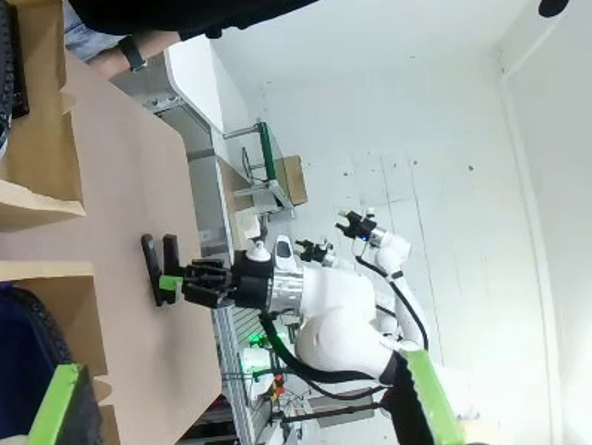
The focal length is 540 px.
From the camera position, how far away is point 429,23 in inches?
115.65

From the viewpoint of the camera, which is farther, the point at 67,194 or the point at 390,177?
the point at 390,177

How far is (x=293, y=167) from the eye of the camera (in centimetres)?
254.8

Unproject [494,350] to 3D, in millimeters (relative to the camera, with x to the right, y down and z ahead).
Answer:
(1260, 793, 3183)

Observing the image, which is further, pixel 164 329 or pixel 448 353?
pixel 448 353

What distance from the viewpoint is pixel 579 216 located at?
2.689 m

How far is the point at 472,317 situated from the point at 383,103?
1.453 m

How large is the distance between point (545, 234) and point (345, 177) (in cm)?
130.6

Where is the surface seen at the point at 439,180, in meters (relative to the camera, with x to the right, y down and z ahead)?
(0.902, -0.259, 3.300)

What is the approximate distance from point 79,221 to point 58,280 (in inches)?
6.52

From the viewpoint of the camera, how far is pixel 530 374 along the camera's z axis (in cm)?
315.7

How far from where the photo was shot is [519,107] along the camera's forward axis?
3.205m

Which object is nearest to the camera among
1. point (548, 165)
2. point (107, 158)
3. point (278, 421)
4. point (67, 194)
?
point (67, 194)

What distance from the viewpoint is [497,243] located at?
3.242 meters

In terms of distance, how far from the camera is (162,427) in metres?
0.770

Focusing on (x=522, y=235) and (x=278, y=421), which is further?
(x=522, y=235)

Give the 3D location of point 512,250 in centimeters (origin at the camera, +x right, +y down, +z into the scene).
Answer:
(137.3, 17.5, 323.2)

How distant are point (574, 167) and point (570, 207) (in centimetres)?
24.1

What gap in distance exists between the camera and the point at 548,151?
2.939 metres

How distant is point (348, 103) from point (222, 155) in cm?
159.6

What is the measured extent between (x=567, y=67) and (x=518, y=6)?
51.4cm

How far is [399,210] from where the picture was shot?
3.297 m

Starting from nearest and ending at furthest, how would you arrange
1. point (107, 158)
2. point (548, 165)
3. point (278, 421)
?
point (107, 158)
point (278, 421)
point (548, 165)
